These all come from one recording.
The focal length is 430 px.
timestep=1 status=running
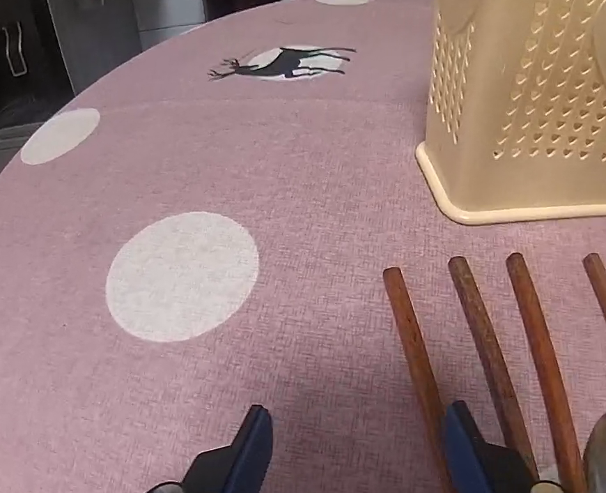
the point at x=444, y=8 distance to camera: 5.8 in
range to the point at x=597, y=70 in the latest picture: 4.8 in
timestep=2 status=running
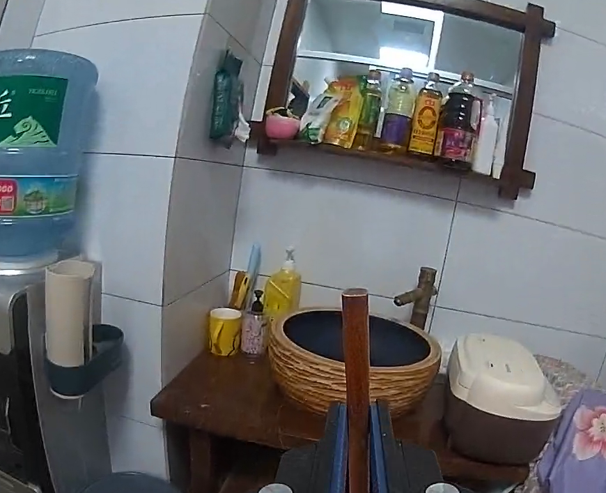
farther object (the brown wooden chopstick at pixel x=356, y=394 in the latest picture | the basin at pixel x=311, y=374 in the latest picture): the basin
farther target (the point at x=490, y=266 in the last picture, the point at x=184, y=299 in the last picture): the point at x=490, y=266 in the last picture
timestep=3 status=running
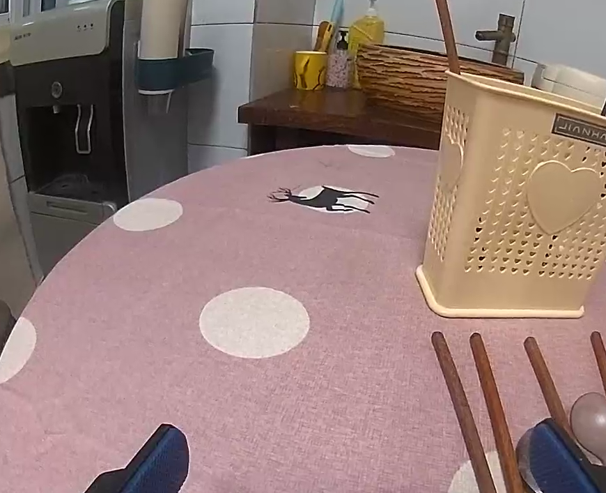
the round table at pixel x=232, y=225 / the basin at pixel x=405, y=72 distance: 22.8 in
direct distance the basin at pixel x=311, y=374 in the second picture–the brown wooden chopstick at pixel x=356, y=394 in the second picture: 27.7 in
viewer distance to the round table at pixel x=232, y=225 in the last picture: 15.0 in
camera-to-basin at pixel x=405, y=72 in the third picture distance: 30.8 in
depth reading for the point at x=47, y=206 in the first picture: 8.8 in
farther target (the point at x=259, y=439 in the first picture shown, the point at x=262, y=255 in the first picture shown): the point at x=262, y=255 in the first picture shown
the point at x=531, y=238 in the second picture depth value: 42.2 in
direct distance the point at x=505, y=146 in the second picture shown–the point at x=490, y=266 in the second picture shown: 13.2 in
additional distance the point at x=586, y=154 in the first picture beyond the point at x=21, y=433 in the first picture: 0.9 in
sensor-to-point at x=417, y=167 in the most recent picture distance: 22.0 in
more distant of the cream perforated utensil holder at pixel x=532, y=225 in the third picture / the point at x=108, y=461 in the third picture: the cream perforated utensil holder at pixel x=532, y=225 in the third picture
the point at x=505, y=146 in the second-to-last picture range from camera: 40.6 in
